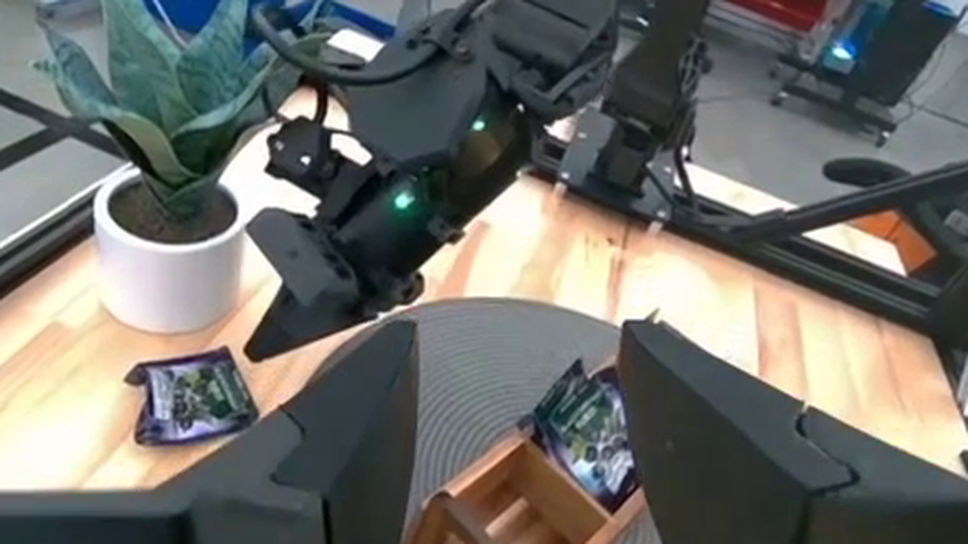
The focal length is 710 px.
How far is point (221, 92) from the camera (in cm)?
43.3
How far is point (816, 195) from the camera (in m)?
2.95
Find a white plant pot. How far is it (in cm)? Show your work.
Location: (169, 282)
Edges: (97, 250), (243, 250)
Size in pixels = 243 - 97 = 146 px
Real size ≈ 8.9 cm
Distance = focal length · real size / size in pixels = 710 · 8.9 / 146 = 43.3 cm
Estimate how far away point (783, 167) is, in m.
3.09
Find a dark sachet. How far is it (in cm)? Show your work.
Location: (197, 409)
Edges: (142, 407), (245, 388)
Size in pixels = √((245 - 142)² + (407 - 388)²) = 105 px
Real size ≈ 6.4 cm
Distance = focal length · real size / size in pixels = 710 · 6.4 / 105 = 43.3 cm
